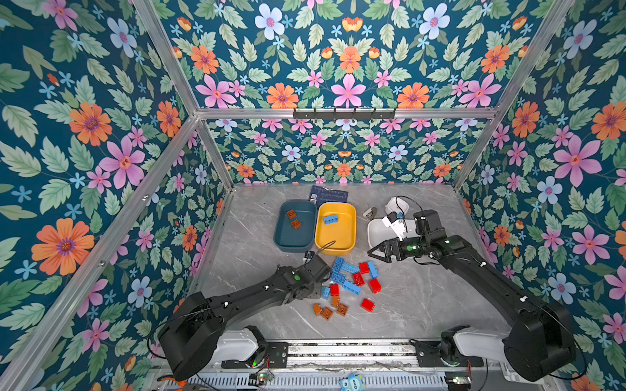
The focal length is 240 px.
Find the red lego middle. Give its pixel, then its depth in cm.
(359, 280), 89.9 cm
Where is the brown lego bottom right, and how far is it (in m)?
(342, 310), 0.838 m
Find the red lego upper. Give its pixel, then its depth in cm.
(364, 268), 92.7 cm
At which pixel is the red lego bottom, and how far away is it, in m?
(366, 304), 0.847 m
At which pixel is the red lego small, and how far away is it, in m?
(335, 287), 0.869 m
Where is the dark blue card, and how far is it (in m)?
(319, 195), 1.166 m
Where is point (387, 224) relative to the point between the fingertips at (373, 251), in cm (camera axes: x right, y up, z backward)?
3.5, 9.0, 4.0
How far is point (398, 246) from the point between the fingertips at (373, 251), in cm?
11.2
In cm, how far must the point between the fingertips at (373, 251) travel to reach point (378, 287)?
17.9
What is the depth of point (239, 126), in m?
1.003
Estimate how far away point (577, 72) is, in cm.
65.7
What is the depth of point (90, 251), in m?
0.549
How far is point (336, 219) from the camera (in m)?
1.062
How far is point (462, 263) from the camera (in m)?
0.546
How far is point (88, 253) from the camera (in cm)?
54.7
